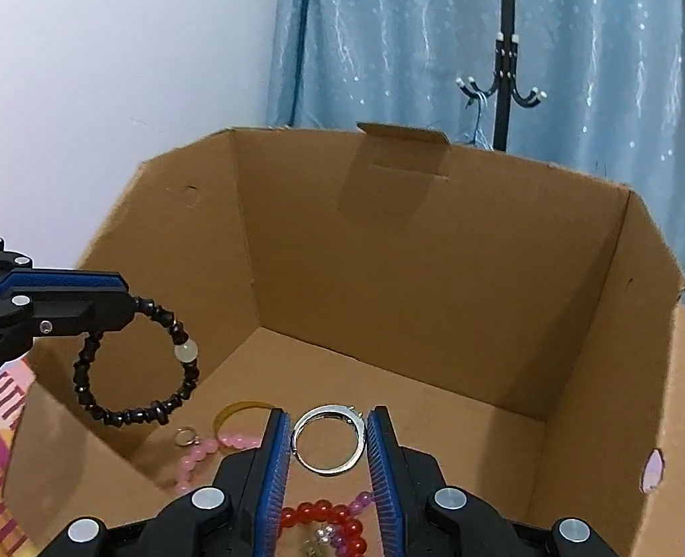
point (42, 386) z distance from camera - 8.0in
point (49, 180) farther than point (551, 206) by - 19.4in
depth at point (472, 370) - 12.7in
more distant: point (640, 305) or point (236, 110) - point (236, 110)
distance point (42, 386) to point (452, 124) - 45.5in
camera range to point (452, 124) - 43.5in
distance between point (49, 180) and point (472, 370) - 35.8in
